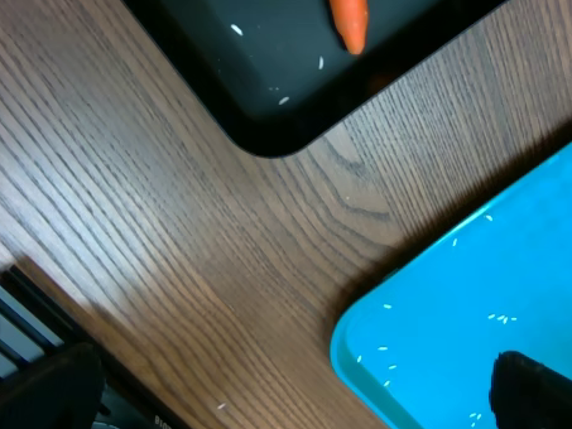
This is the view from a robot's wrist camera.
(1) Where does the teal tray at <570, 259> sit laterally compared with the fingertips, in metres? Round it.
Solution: 0.19 m to the right
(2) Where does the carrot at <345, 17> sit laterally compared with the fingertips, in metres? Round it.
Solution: 0.02 m to the right
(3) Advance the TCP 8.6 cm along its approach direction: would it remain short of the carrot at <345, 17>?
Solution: yes
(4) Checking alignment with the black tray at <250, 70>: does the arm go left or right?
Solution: left
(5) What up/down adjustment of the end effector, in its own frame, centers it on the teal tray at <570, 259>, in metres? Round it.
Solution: 0.08 m down
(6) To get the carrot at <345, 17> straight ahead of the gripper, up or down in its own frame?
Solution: up
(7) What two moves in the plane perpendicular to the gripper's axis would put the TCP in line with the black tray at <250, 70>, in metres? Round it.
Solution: 0.02 m to the left, then 0.05 m up
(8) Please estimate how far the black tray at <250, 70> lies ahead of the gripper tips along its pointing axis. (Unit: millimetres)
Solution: about 152 mm
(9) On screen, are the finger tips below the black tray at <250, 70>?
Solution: yes
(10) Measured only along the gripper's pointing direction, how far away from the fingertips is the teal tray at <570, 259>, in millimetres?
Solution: about 177 mm
